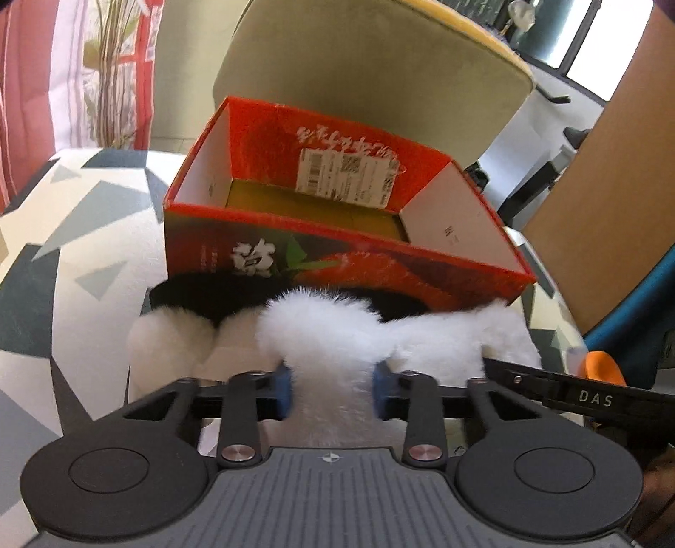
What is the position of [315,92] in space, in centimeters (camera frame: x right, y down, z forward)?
(-2.7, -23.4, 36.2)

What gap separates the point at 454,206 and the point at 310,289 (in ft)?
0.788

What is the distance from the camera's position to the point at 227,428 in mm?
67

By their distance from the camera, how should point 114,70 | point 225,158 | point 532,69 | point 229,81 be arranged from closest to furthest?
point 225,158 < point 229,81 < point 114,70 < point 532,69

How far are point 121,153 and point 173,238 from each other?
0.357 m

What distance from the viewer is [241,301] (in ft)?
0.681

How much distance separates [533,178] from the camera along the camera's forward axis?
3.111 ft

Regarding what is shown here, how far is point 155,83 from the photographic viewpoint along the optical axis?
1.157 meters

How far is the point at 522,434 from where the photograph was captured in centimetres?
5.9

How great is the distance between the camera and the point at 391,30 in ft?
0.907

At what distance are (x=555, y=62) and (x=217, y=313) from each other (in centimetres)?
189.8

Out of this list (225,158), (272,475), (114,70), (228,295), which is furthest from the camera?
(114,70)

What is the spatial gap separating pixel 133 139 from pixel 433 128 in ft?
2.199

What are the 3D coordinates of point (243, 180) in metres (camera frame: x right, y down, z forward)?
(-0.121, -0.122, 0.391)

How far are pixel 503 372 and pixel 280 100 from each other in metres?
0.398

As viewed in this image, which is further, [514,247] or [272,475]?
[514,247]

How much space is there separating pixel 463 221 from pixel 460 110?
0.176 meters

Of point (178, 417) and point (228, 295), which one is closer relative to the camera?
point (178, 417)

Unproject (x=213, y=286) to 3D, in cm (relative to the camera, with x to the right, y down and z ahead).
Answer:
(-8.1, 0.8, 19.6)

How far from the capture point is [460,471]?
0.051 meters

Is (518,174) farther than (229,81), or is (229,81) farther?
(518,174)

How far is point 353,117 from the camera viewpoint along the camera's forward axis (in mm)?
396

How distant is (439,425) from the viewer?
0.228 ft
